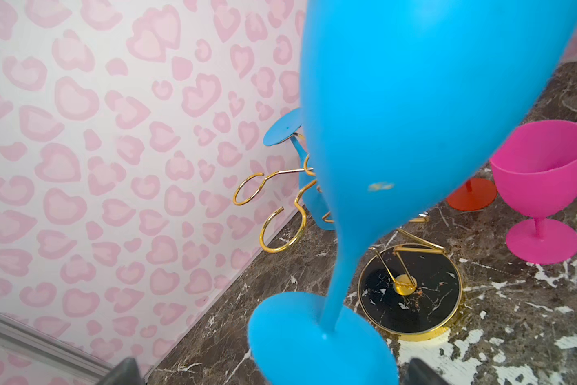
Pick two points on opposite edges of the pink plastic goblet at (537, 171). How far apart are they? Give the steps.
True size ≈ 18.6 cm
Endpoints: (527, 261), (544, 120)
Apparent size = sqrt((544 - 527)^2 + (261 - 120)^2) = 142 px
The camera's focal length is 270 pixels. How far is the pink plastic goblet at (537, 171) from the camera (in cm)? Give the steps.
Distance from the camera = focal length * true size / apparent size = 270 * 18.6 / 142 = 35.4 cm
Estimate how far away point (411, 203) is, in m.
0.091
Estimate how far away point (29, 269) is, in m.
0.555
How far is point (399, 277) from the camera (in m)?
0.461
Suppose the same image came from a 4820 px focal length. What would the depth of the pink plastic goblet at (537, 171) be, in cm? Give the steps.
Distance from the camera = focal length * true size / apparent size = 4820 * 18.6 / 142 = 631.4 cm
